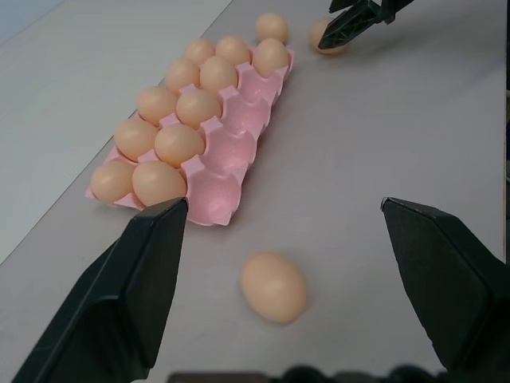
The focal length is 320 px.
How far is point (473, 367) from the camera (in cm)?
6.6
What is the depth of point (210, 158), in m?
0.28
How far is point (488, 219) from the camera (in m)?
0.23
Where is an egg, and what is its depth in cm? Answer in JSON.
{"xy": [273, 285], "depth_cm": 19.4}
